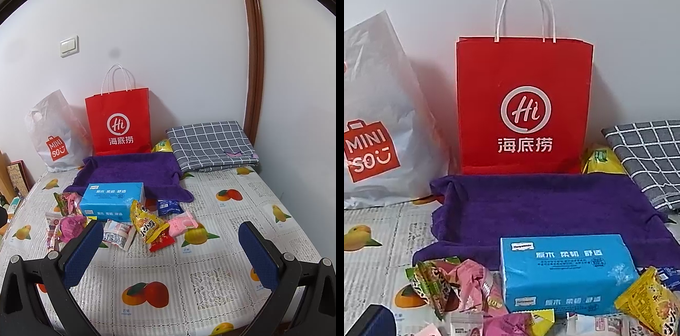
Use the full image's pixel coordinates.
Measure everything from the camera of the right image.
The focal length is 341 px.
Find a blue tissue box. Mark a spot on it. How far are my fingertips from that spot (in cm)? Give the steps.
Where the fingertips would meet: pixel (537, 300), depth ~ 13.1 cm
Blue tissue box: pixel (563, 273), depth ~ 36.9 cm
Forward = object depth - fingertip depth = 36.9 - 13.1 = 23.8 cm
Right of the fingertips ~ 2.8 cm
Down from the fingertips ~ 3.3 cm
Straight-line distance = sqrt(forward**2 + right**2 + down**2) = sqrt(23.8**2 + 2.8**2 + 3.3**2) = 24.2 cm
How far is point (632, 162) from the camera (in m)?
0.637
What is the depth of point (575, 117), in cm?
58.3
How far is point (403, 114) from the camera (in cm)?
48.3
